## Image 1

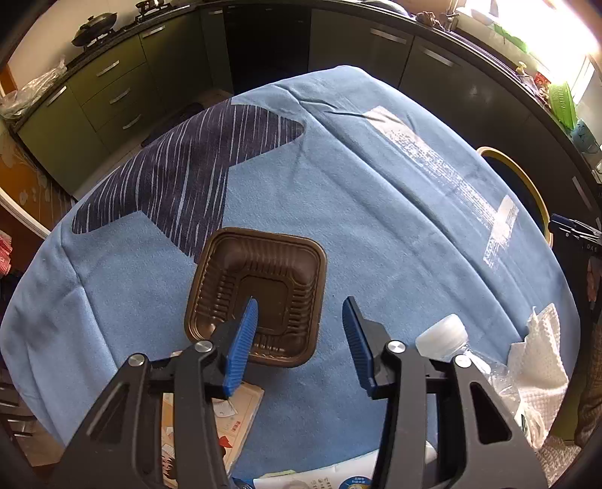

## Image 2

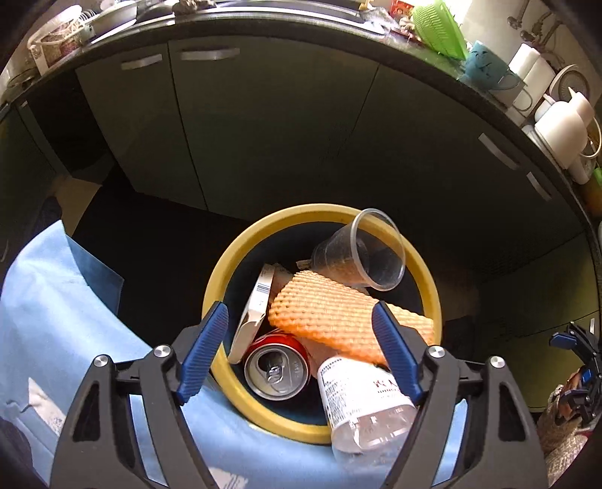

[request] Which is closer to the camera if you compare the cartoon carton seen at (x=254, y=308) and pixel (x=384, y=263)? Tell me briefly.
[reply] The cartoon carton seen at (x=254, y=308) is in front.
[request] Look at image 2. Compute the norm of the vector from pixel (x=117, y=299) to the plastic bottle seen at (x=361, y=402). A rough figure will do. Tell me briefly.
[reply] Around 46 cm.
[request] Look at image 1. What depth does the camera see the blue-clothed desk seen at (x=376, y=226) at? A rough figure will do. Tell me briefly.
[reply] Approximately 16 cm.
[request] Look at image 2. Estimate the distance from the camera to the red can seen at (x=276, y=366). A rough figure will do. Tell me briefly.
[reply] It's 18 cm away.
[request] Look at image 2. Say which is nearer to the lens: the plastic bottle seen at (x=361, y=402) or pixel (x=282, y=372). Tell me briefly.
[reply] Looks like the plastic bottle seen at (x=361, y=402).
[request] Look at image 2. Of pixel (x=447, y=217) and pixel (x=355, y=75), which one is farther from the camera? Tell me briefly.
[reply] Pixel (x=447, y=217) is deeper.
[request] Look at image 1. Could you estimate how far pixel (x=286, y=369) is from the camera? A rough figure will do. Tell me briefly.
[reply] Maybe 12 cm.
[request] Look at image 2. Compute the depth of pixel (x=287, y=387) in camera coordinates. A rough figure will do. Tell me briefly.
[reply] Its depth is about 17 cm.
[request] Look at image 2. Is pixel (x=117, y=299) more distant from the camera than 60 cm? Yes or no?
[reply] No.
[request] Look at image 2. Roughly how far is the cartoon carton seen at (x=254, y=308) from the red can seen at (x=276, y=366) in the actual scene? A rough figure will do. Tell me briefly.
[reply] About 5 cm, straight-line.
